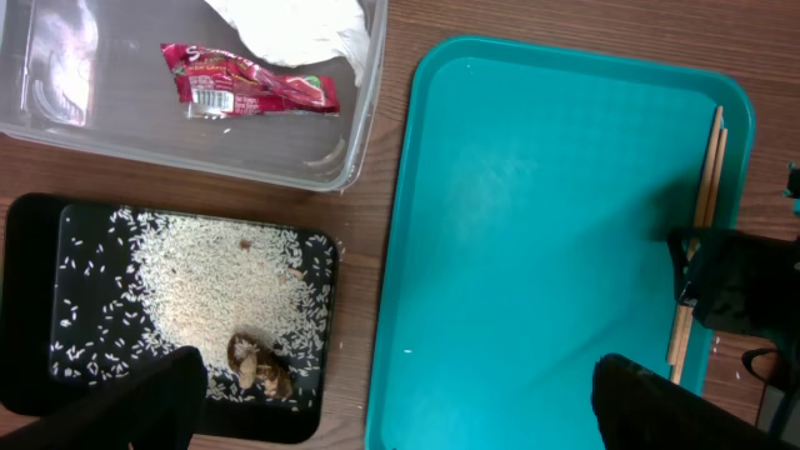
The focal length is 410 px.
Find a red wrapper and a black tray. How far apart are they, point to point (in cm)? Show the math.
Red wrapper: pixel (250, 91), depth ≈ 33.5 cm
Black tray: pixel (38, 300), depth ≈ 35.7 cm
Offset across the image ≈ 26.6 cm
Depth offset = 35.7 − 33.5 = 2.2 cm
Distance = √(offset across the image² + depth offset²) = √(26.6² + 2.2²) = 26.7 cm
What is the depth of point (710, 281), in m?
0.28
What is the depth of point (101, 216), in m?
0.36
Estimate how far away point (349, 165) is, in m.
0.36
